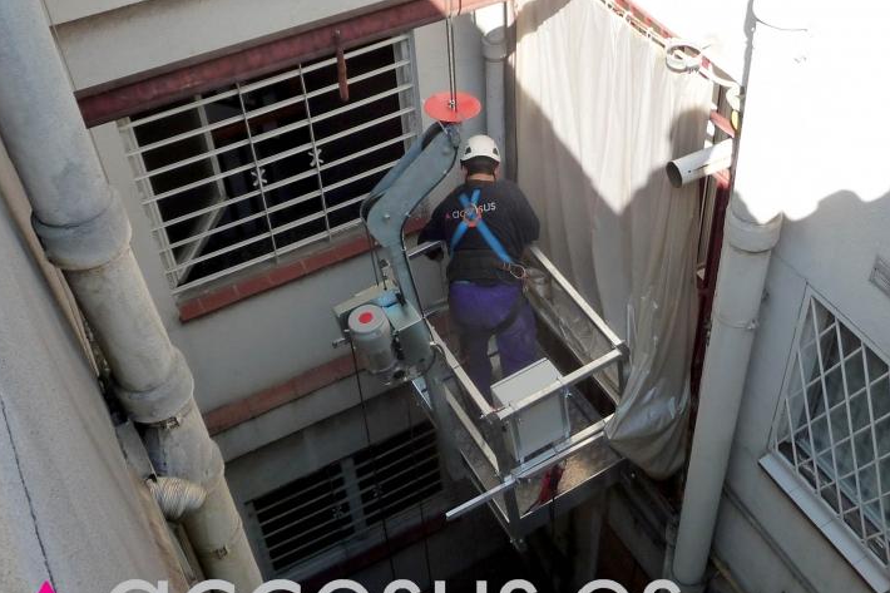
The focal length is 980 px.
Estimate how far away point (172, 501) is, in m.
4.902
